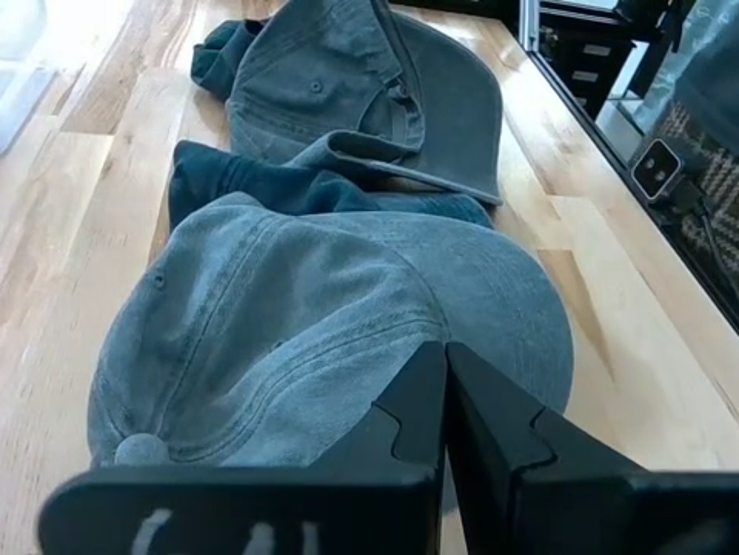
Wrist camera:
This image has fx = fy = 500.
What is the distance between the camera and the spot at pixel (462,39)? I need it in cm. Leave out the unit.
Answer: 65.7
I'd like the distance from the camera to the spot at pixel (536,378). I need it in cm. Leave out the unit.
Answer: 24.3
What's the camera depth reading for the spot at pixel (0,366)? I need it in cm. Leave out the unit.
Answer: 25.8
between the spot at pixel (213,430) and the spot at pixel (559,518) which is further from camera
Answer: spot at pixel (213,430)
